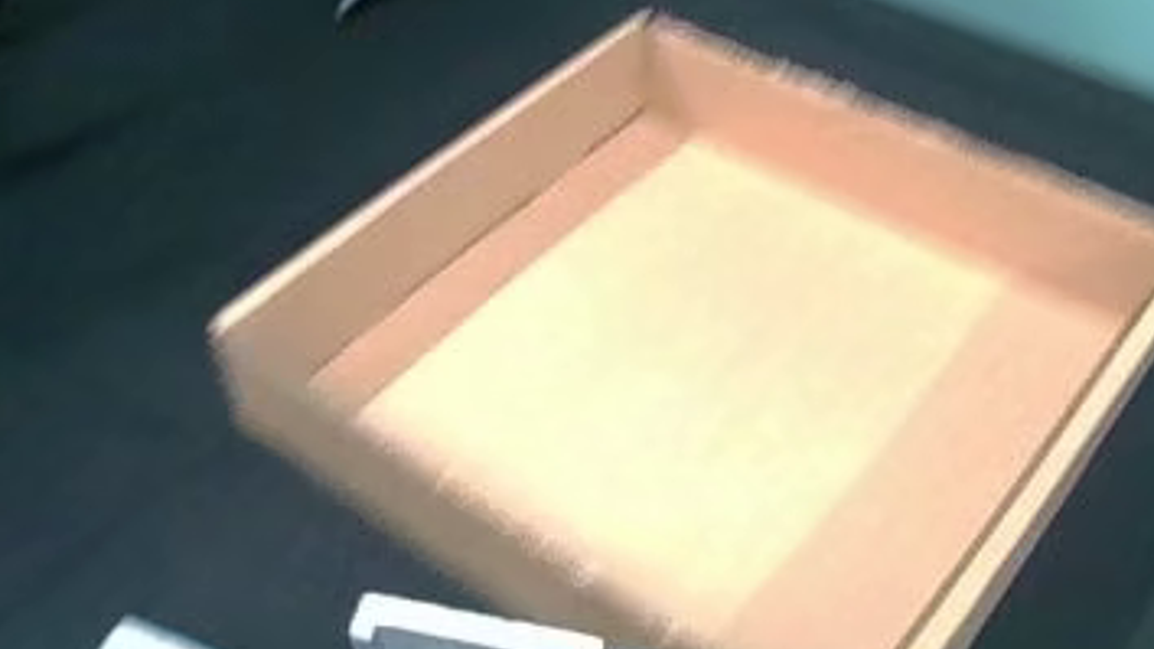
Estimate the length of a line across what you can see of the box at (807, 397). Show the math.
Real span ≈ 20.3 cm
Edges: (440, 152), (1031, 546)
Span in the image = √((1031 − 440)² + (546 − 152)²) = 710 px
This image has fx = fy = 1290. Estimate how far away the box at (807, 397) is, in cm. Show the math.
Distance = focal length × real span ÷ span in the image = 1290 × 20.3 ÷ 710 = 36.9 cm
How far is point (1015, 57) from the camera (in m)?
0.503
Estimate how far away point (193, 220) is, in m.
0.446
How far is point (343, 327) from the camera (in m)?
0.391
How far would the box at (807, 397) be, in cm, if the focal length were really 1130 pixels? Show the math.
Distance = focal length × real span ÷ span in the image = 1130 × 20.3 ÷ 710 = 32.3 cm
